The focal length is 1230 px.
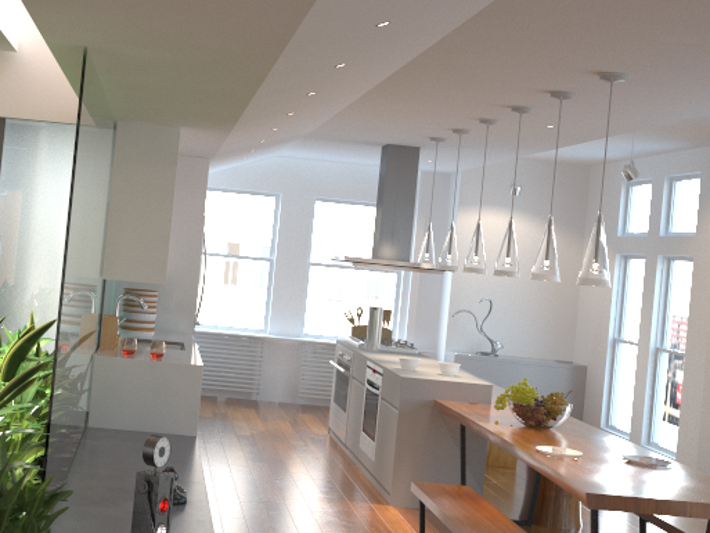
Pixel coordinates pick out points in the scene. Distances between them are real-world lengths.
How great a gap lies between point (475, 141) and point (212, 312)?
4.32 metres

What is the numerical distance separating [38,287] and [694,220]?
5415mm

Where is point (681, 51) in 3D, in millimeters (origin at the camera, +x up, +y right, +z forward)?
(879, 1325, 5155)

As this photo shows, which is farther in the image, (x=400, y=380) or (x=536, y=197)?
(x=536, y=197)

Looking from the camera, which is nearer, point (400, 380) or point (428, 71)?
point (428, 71)

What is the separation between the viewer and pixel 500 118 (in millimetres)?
7857

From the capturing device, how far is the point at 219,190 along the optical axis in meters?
12.7

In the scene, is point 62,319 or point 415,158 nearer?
point 62,319

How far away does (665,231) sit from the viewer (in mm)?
10837

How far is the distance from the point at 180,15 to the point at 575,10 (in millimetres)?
1518

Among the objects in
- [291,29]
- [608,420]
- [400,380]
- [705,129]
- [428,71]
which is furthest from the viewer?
[608,420]

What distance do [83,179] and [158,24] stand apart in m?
1.29

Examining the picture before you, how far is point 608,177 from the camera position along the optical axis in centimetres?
1216

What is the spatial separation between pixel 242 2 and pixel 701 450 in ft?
22.7

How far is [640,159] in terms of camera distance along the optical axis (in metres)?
11.4

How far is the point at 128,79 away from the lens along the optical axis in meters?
5.45

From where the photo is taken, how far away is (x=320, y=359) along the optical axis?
12725mm

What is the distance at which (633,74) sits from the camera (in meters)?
5.79

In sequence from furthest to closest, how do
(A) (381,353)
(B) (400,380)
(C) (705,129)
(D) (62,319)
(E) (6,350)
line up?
(A) (381,353) > (C) (705,129) > (B) (400,380) > (E) (6,350) > (D) (62,319)

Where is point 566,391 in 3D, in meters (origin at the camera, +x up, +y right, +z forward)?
(-1.20, 2.03, 12.24)

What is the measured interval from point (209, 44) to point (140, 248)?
132 inches

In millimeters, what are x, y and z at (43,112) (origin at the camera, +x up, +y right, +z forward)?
(1017, -2058, 7941)

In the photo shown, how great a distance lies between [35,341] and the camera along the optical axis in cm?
640
